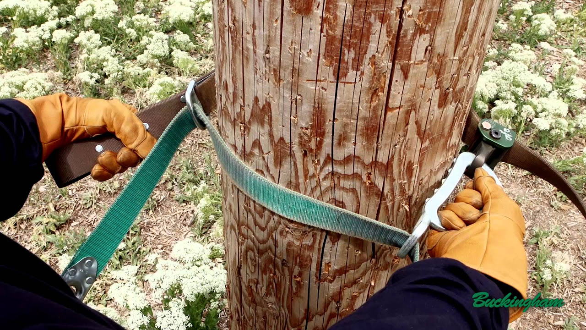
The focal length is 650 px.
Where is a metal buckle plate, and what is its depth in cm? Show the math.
Pixel: (81, 276)
Edges: (75, 295), (91, 256)
Span in pixels = sqrt((91 - 75)^2 + (295 - 256)^2) = 42 px
Physical span: about 6.1 cm
Depth = focal length * physical span / span in pixels = 650 * 6.1 / 42 = 94.4 cm
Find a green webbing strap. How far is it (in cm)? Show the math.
Pixel: (244, 182)
Edges: (112, 206), (405, 232)
Span in pixels = sqrt((405 - 112)^2 + (232 - 206)^2) = 294 px
Physical span: about 40.6 cm
Depth = focal length * physical span / span in pixels = 650 * 40.6 / 294 = 89.8 cm
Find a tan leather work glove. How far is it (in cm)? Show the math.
Pixel: (485, 233)
Edges: (461, 191), (521, 312)
Span in pixels = sqrt((521 - 461)^2 + (312 - 191)^2) = 135 px
Physical span: about 16.6 cm
Depth = focal length * physical span / span in pixels = 650 * 16.6 / 135 = 79.9 cm
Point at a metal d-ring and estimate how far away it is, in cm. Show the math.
Pixel: (192, 103)
Edges: (189, 81), (199, 129)
Span in pixels = sqrt((199 - 189)^2 + (129 - 81)^2) = 49 px
Physical span: about 6.6 cm
Depth = focal length * physical span / span in pixels = 650 * 6.6 / 49 = 87.6 cm
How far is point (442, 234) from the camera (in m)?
0.824
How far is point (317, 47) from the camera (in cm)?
67.9
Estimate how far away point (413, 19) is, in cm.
66.0
